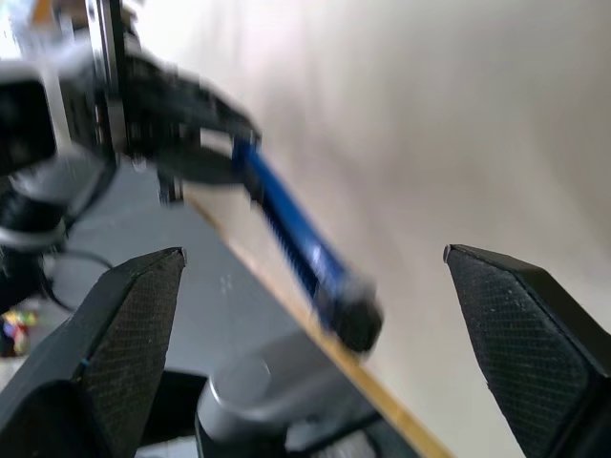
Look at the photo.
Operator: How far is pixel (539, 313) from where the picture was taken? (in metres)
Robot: 0.065
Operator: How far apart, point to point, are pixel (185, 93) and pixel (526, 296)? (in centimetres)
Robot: 15.5
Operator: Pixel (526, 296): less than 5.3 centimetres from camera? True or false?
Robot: false
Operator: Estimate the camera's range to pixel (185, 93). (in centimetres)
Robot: 17.0
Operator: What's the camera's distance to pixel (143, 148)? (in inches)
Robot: 7.2
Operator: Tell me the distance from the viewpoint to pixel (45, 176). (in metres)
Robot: 0.288
